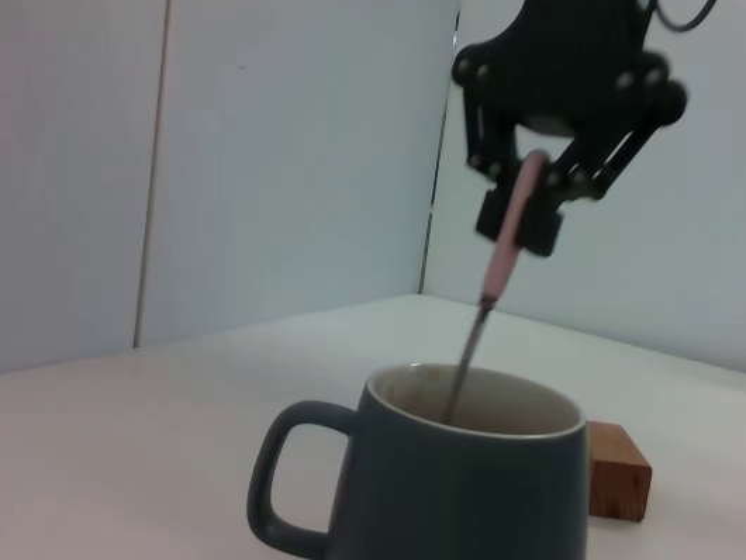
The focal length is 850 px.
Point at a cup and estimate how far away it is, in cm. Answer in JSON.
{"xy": [490, 486], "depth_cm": 26.6}
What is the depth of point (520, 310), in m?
0.95
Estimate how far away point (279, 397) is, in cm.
56.6
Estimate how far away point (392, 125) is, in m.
0.88
